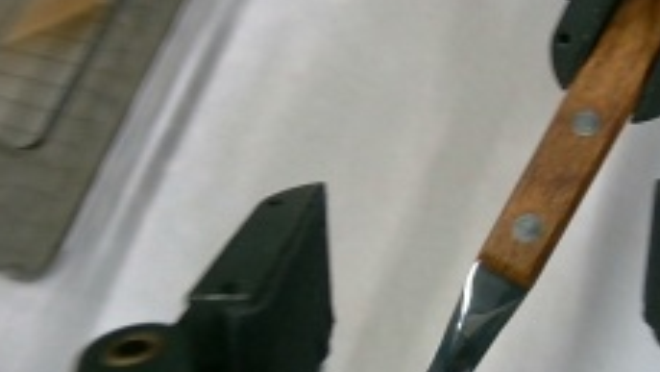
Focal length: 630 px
Do you think the spot at pixel (x=621, y=304) or the spot at pixel (x=468, y=338) is closer to the camera?
A) the spot at pixel (x=621, y=304)
B) the spot at pixel (x=468, y=338)
B
nearer the camera? the spot at pixel (x=220, y=41) or the utensil near (x=577, y=134)
A) the spot at pixel (x=220, y=41)
B) the utensil near (x=577, y=134)
B
How far does the camera sit from the spot at pixel (x=606, y=180)?
A) 349 mm
B) 56 mm
C) 189 mm
D) 103 mm
C
